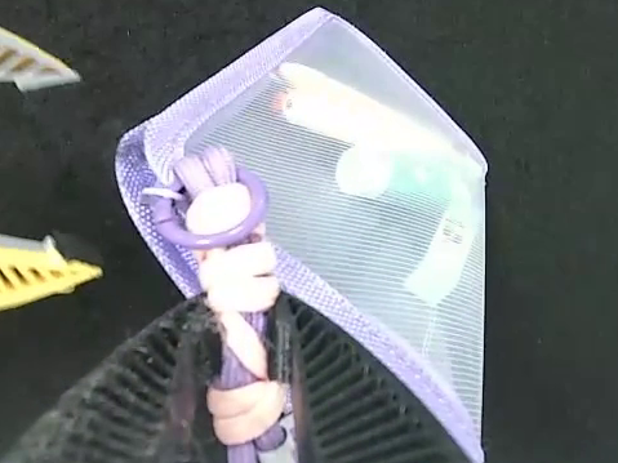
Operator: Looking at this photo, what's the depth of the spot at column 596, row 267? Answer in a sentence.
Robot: Seen from the camera, the spot at column 596, row 267 lies at a depth of 36.3 cm.
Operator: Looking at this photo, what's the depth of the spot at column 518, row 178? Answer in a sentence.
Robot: Seen from the camera, the spot at column 518, row 178 lies at a depth of 35.0 cm.
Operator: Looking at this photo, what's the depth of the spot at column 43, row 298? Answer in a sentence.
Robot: Seen from the camera, the spot at column 43, row 298 lies at a depth of 28.0 cm.
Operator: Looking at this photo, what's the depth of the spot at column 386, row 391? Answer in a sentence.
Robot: Seen from the camera, the spot at column 386, row 391 lies at a depth of 10.5 cm.
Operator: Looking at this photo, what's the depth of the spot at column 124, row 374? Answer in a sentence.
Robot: Seen from the camera, the spot at column 124, row 374 lies at a depth of 10.6 cm.
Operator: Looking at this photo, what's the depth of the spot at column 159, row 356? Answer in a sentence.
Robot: Seen from the camera, the spot at column 159, row 356 lies at a depth of 11.4 cm.
